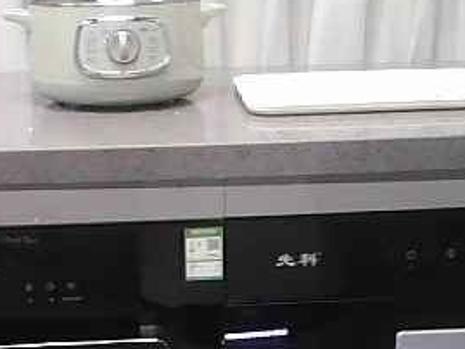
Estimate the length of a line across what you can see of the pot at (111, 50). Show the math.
True size ≈ 23.2 cm
Opposite edges: (30, 50), (203, 50)
Apparent size = 203 − 30 = 173 px
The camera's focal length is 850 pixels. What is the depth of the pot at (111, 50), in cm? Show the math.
Distance from the camera = focal length × true size / apparent size = 850 × 23.2 / 173 = 114.0 cm
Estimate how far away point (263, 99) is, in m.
1.10
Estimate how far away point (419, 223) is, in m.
0.97
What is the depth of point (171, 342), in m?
1.01
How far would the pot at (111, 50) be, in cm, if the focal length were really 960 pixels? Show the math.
Distance from the camera = focal length × true size / apparent size = 960 × 23.2 / 173 = 128.7 cm
